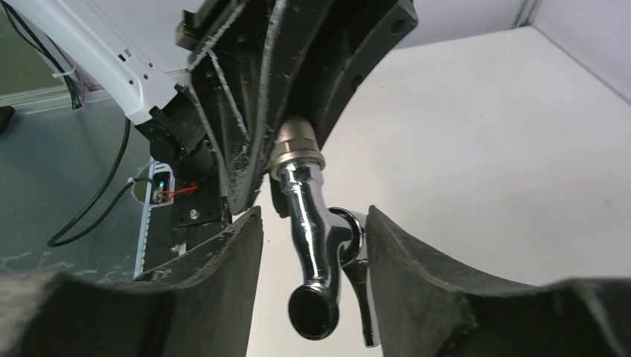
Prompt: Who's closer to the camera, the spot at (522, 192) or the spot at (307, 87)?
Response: the spot at (307, 87)

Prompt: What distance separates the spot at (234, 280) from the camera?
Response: about 9.7 centimeters

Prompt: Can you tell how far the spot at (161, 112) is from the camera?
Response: about 38.3 centimeters

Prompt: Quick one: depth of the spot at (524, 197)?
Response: about 45.8 centimeters

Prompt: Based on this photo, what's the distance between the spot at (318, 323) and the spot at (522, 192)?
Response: about 46.1 centimeters

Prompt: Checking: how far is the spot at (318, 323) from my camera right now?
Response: about 11.2 centimeters

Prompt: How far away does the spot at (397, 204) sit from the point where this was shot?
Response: about 46.5 centimeters

